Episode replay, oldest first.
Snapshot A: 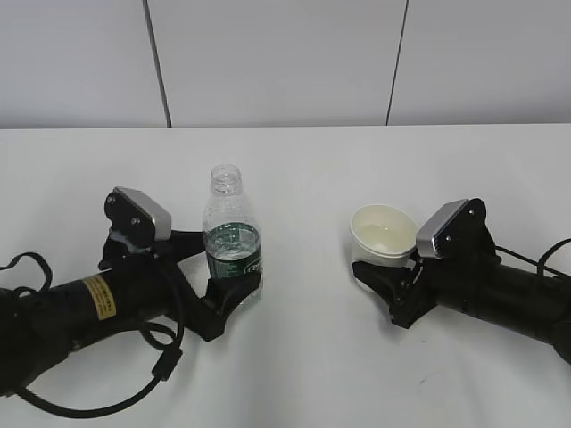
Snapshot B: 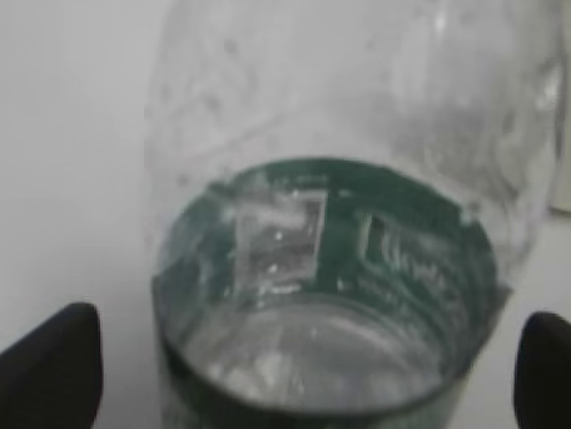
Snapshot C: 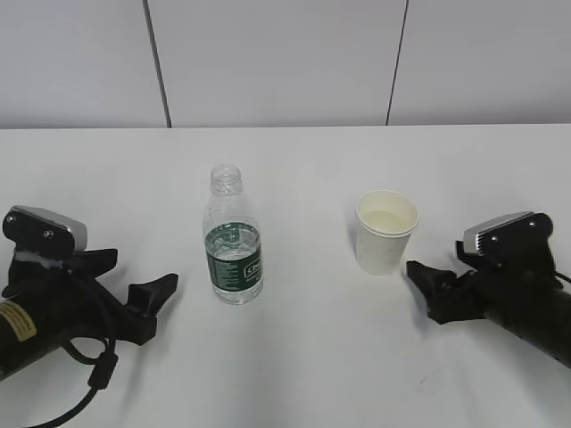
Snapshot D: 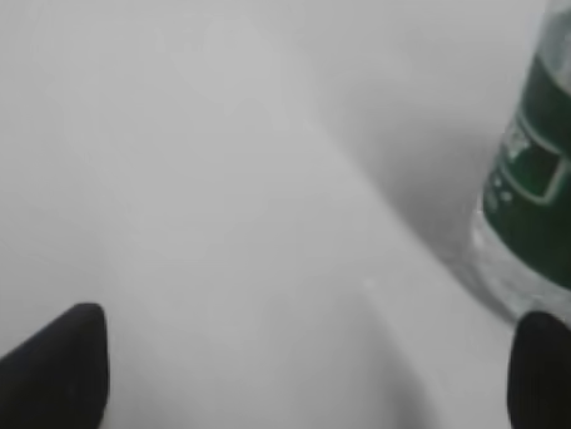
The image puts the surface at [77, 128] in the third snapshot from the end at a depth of 0.28 m.
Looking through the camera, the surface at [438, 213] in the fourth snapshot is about 0.21 m away.
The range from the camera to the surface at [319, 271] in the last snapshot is 0.19 m.
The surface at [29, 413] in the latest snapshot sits 0.09 m from the camera.
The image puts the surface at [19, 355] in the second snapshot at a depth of 0.10 m.
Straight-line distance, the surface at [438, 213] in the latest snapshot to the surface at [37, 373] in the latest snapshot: 0.15 m.
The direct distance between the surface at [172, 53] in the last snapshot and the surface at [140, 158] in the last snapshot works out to 0.07 m.
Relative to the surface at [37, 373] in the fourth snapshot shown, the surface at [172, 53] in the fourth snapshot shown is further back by 0.18 m.
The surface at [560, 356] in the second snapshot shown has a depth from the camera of 0.10 m.
